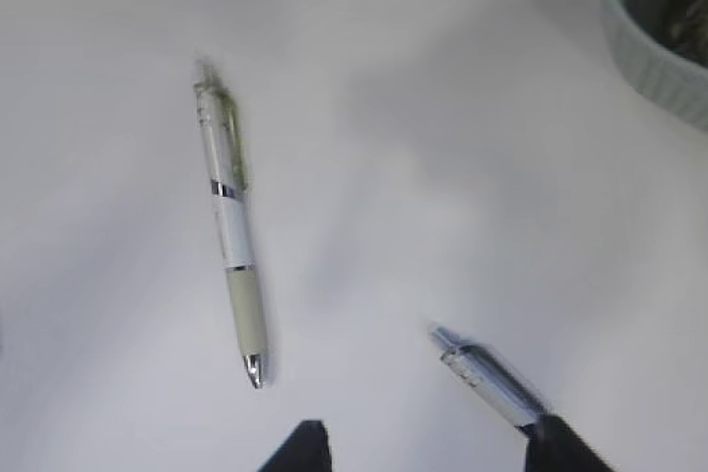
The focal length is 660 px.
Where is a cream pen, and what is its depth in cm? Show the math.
Location: (228, 223)
Endpoints: (210, 64), (257, 387)
Size in the image = sqrt((257 - 210)^2 + (387 - 64)^2) = 326 px
True size: about 14.9 cm
Depth = focal length * true size / size in the image = 660 * 14.9 / 326 = 30.2 cm
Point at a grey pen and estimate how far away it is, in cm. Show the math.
Location: (488, 382)
Endpoints: (473, 388), (500, 358)
Size in the image = sqrt((500 - 473)^2 + (388 - 358)^2) = 40 px
True size: about 1.8 cm
Depth = focal length * true size / size in the image = 660 * 1.8 / 40 = 29.7 cm
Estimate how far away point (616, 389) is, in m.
0.280
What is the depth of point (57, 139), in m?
0.319
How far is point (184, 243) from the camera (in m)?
0.310
